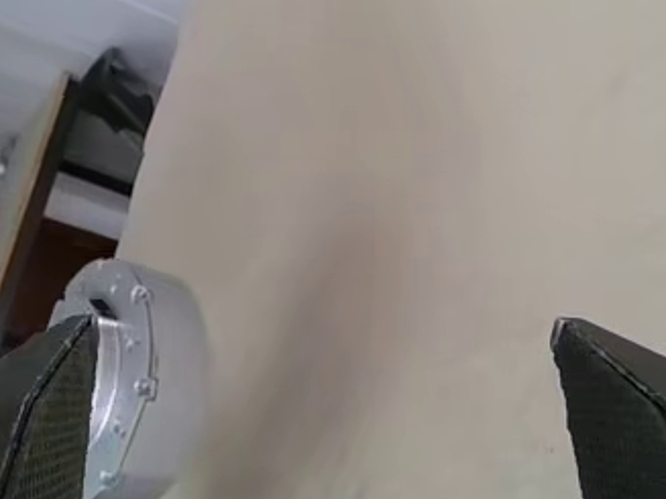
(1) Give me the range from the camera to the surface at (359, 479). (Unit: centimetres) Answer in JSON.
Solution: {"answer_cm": 28.8}
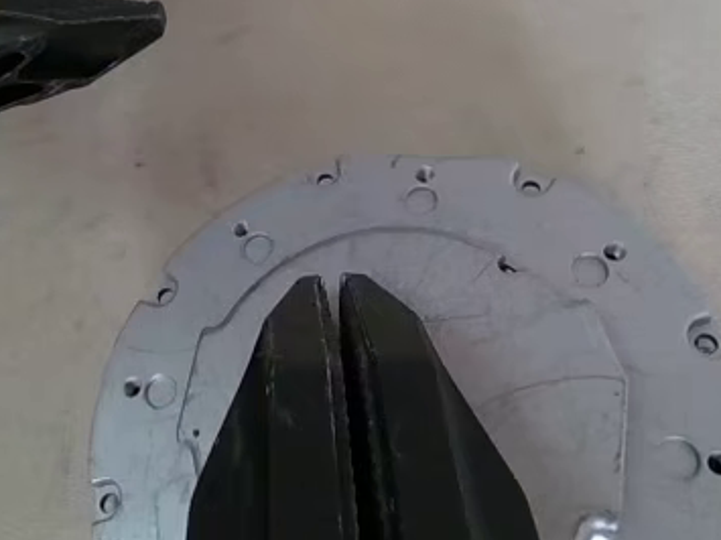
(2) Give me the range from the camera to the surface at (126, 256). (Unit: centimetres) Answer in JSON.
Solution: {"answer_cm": 16.5}
